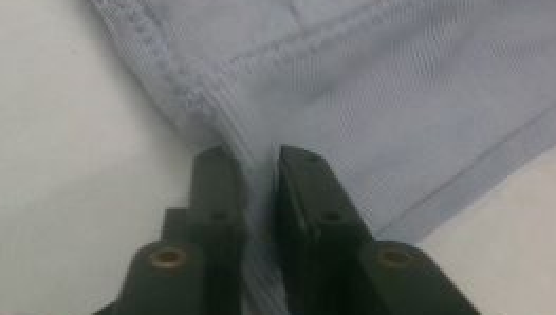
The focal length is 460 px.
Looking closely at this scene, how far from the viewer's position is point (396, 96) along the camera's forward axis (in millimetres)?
150

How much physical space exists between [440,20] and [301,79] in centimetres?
7.2

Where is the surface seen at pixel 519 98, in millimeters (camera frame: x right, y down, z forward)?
(85, -21, 177)

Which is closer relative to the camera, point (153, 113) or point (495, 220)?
point (153, 113)

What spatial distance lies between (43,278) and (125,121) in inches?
1.66

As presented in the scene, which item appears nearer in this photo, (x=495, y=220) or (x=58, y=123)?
(x=58, y=123)

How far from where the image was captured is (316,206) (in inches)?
3.14

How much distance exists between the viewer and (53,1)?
11.6 centimetres

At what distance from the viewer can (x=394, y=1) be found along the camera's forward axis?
151 millimetres

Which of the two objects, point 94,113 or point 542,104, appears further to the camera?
point 542,104

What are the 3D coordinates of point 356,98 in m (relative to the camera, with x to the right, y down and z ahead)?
(0.022, -0.017, 0.140)

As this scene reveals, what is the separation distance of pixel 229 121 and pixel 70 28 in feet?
0.18

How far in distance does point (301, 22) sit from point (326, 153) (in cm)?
3.8

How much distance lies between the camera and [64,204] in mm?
99

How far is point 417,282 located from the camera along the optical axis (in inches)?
2.60

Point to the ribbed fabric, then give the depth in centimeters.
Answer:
[398, 32], 15.4 centimeters

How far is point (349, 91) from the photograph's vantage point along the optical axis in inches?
5.50

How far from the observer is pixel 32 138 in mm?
101
